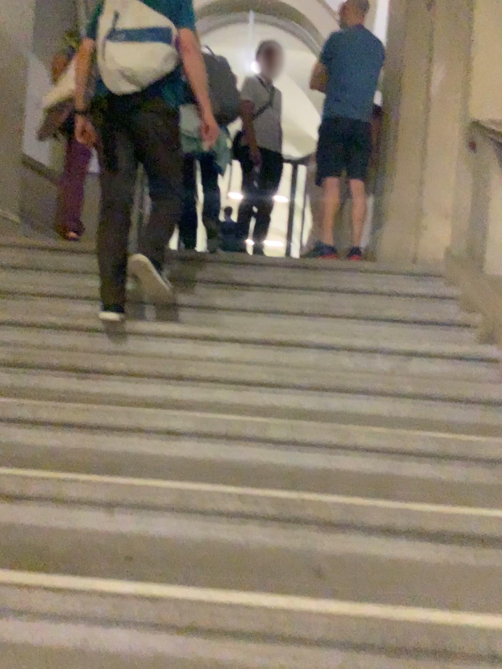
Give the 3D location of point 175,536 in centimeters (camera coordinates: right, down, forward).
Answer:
(-21, 59, 156)

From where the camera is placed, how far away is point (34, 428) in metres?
1.93

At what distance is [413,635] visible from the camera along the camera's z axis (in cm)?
127

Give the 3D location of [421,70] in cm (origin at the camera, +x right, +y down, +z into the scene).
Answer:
(115, -173, 373)

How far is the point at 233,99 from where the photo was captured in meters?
3.66

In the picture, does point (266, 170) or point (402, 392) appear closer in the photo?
point (402, 392)

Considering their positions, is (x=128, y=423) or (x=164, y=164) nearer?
(x=128, y=423)

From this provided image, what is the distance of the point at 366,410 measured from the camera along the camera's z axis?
224cm

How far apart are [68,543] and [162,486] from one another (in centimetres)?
31

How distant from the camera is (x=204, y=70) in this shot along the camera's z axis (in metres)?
3.61

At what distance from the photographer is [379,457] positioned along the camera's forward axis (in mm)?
1984

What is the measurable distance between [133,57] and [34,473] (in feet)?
5.71

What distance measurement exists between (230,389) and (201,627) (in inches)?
43.9

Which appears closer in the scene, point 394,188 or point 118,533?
point 118,533

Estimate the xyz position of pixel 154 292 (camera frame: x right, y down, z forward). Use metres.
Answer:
(-0.42, -0.15, 2.41)

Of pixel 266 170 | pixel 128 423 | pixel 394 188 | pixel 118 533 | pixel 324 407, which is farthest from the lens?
pixel 266 170

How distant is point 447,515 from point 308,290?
181cm

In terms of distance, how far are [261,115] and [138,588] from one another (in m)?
3.63

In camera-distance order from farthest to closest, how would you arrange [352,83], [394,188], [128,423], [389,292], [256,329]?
[394,188] > [352,83] > [389,292] > [256,329] > [128,423]

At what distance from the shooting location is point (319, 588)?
146 cm

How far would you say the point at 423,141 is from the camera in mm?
3590

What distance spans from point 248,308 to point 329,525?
5.35 ft

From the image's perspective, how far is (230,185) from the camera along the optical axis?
3848mm
